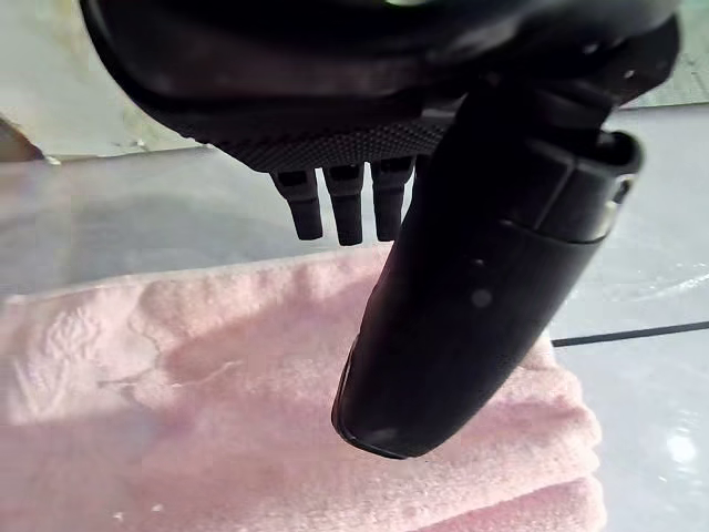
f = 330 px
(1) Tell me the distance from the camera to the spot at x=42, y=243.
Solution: around 10.8in
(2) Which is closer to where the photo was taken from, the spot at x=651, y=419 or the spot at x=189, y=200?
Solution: the spot at x=651, y=419
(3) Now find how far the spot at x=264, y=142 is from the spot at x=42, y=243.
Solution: around 12.7in
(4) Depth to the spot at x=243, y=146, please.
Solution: around 2.6in
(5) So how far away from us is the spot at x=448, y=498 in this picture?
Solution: around 6.1in
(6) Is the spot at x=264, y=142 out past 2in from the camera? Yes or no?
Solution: yes
